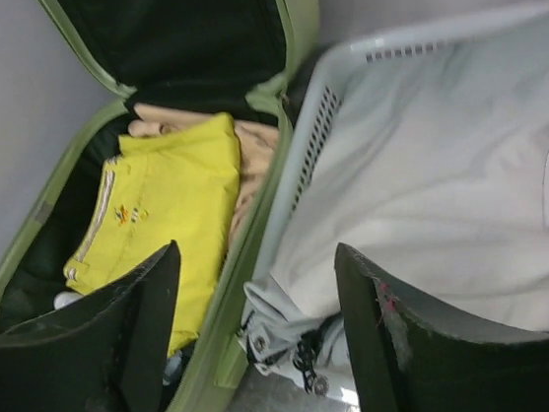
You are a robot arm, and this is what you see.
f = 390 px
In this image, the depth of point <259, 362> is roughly 27.8 centimeters.
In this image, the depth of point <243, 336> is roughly 29.9 centimeters.
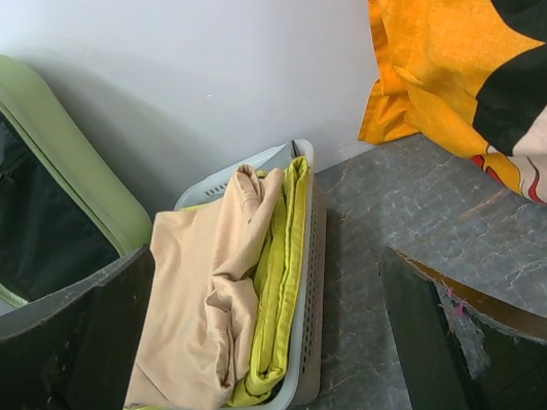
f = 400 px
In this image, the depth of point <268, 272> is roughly 40.8 centimeters.
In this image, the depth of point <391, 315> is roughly 13.9 centimeters.
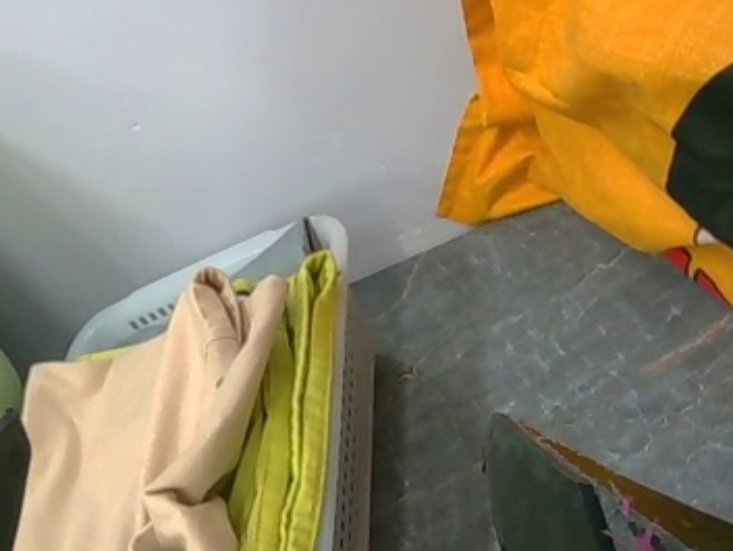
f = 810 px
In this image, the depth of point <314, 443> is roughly 41.3 centimeters.
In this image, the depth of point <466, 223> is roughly 62.7 centimeters.
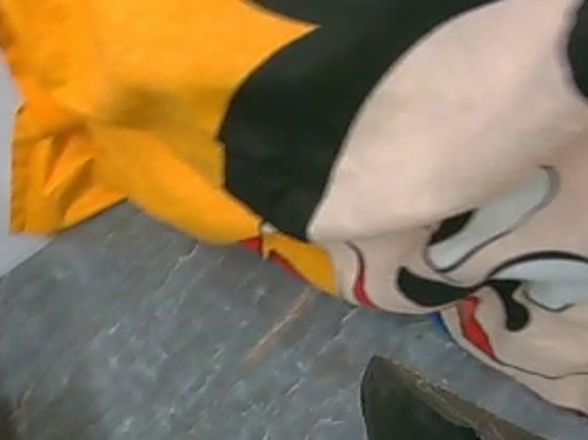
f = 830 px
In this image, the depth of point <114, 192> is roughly 55.1 centimeters.
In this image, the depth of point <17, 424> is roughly 49.1 centimeters.
